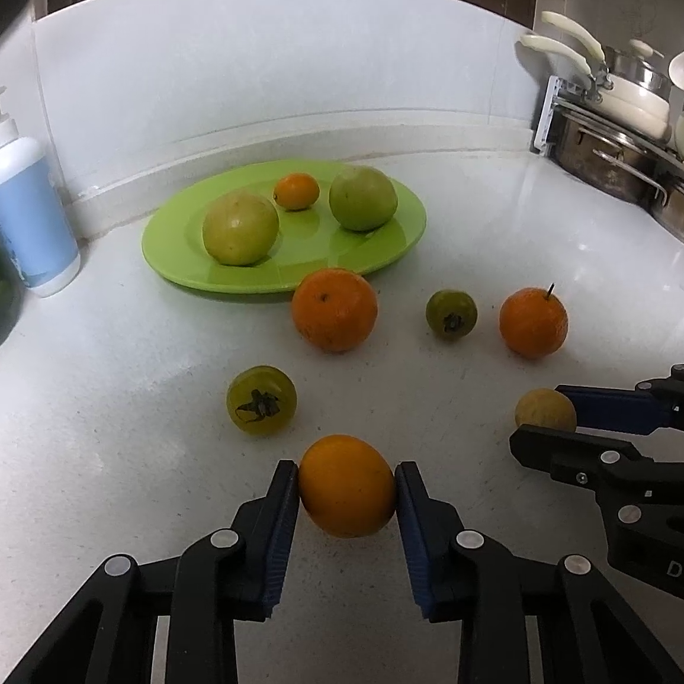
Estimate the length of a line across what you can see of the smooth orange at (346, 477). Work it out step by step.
Real span ≈ 3.3 cm
Edges: (346, 435), (346, 537)
Apparent span = 537 − 435 = 102 px
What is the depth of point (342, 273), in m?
0.17
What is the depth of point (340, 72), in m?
0.30
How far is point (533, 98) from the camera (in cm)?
44.5
